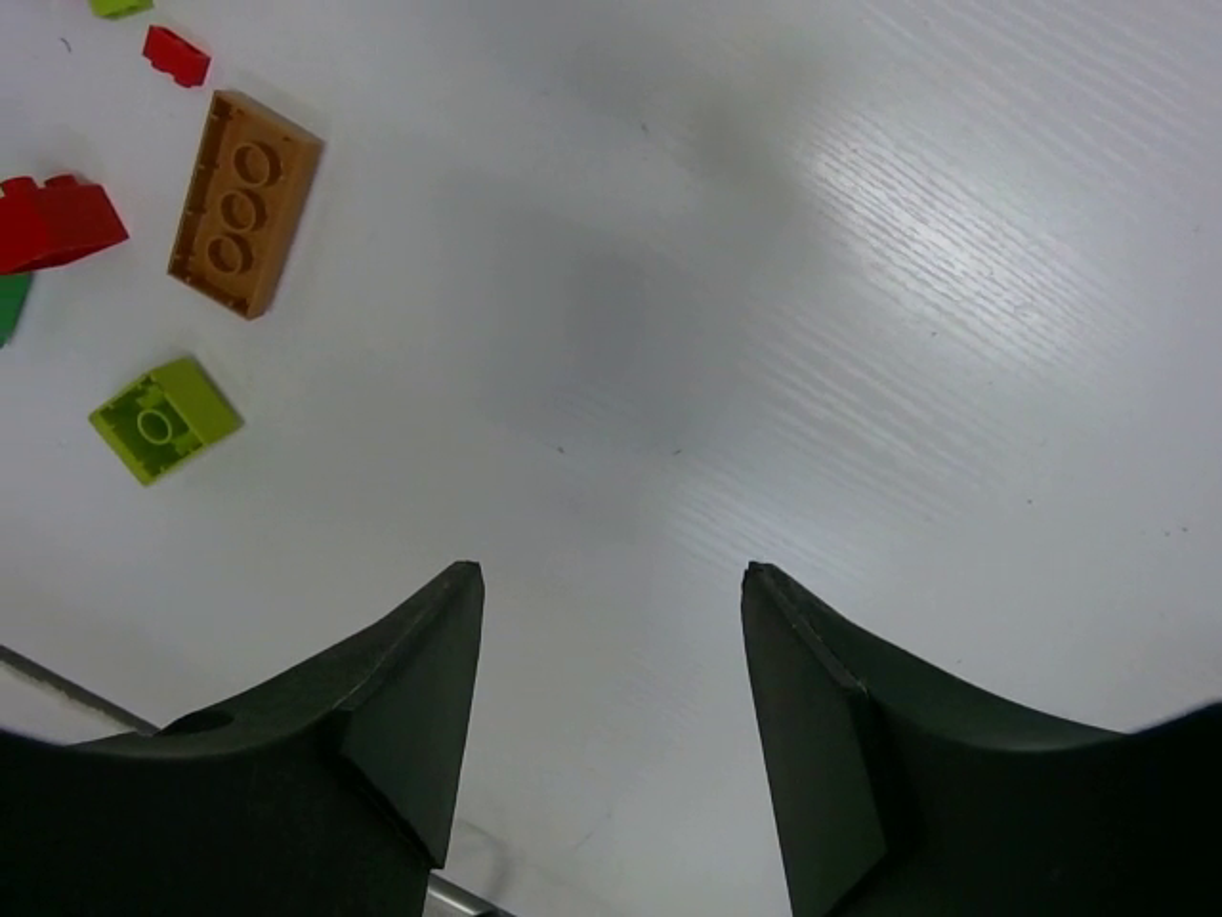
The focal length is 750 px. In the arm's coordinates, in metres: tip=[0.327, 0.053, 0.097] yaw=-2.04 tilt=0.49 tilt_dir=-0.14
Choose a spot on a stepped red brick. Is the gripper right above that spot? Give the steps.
Stepped red brick: pixel (58, 224)
Spot straight below the gripper: (672, 401)
Offset right in the image ~ -0.194 m
Offset up in the image ~ 0.059 m
Image right, in the arm's axes = (cos(yaw), sin(yaw)) = (cos(-2.04), sin(-2.04)) = (-0.452, -0.892)
Image up, in the arm's axes = (-sin(yaw), cos(yaw)) = (0.892, -0.452)
Move = offset right * image right + offset up * image up = -0.194 * (-0.452, -0.892) + 0.059 * (0.892, -0.452) = (0.140, 0.146) m
Goal = tip + move = (0.327, 0.053) + (0.140, 0.146) = (0.467, 0.199) m
Length of the move = sqrt(0.140**2 + 0.146**2) = 0.202 m
Lined up (within 0.02 m)? 0.202 >= 0.02, so no
